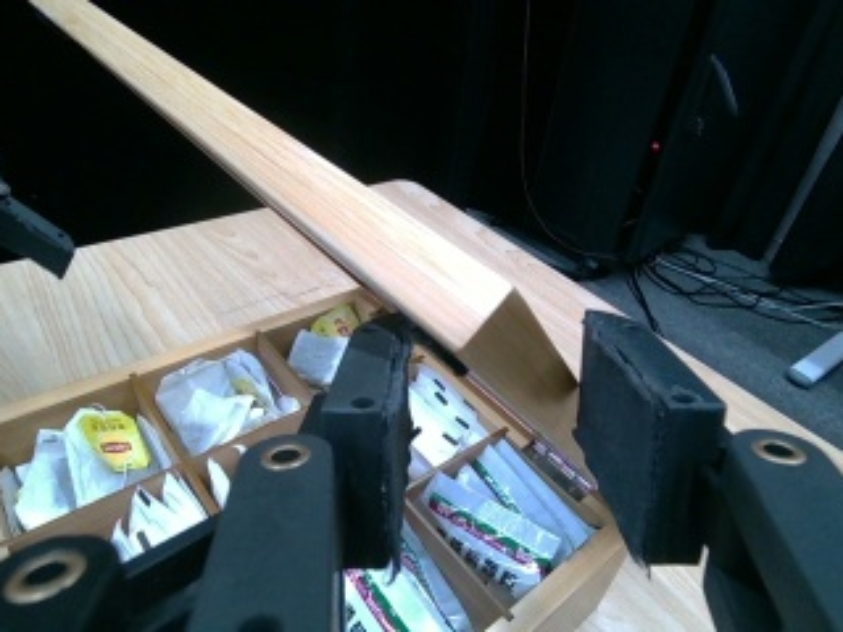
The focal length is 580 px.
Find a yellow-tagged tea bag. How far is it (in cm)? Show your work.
Pixel: (109, 427)
Opposite edges: (90, 411), (144, 465)
Size in the image = √((144 − 90)² + (465 − 411)²) = 76 px
Actual size ≈ 3.7 cm
Depth = focal length × actual size / size in the image = 580 × 3.7 / 76 = 28.2 cm
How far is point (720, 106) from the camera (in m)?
1.623
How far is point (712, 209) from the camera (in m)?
2.099
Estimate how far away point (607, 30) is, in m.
1.456
